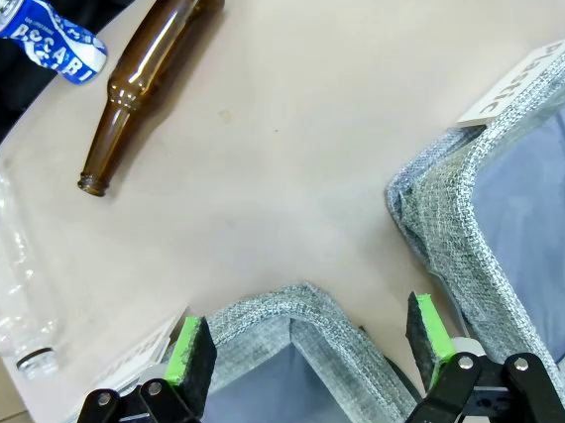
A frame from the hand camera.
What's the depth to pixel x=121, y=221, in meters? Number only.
0.282
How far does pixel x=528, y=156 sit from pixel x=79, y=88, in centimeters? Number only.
40.6
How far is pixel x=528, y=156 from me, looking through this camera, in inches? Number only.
8.8
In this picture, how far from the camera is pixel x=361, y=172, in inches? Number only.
9.9
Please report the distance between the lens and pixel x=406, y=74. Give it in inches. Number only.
9.9
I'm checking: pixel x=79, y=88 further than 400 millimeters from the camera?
Nope.
